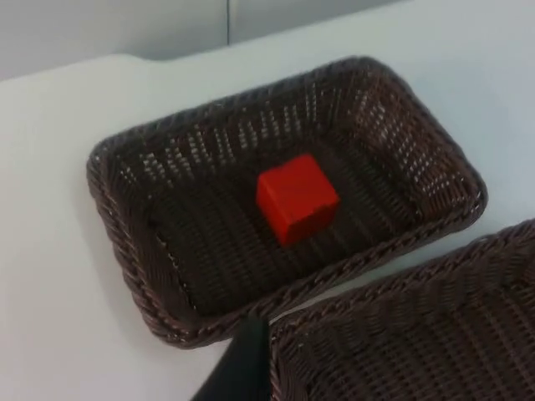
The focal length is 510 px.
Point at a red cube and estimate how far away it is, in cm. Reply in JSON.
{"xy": [298, 200], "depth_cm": 40.6}
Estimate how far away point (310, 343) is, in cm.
37.9
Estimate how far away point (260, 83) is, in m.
0.555
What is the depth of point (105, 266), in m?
0.440
